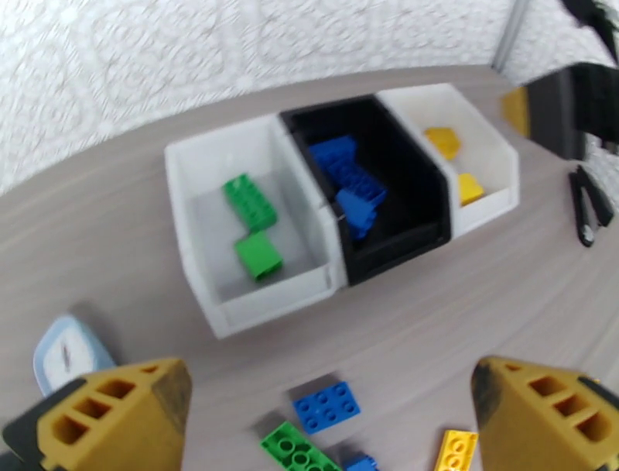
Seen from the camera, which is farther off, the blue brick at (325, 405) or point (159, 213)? point (159, 213)
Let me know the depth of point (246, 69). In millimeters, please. 455mm
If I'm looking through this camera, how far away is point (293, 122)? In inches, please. 12.6in
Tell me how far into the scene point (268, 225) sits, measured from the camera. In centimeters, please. 32.9cm
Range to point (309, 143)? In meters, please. 0.357m
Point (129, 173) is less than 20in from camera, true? yep
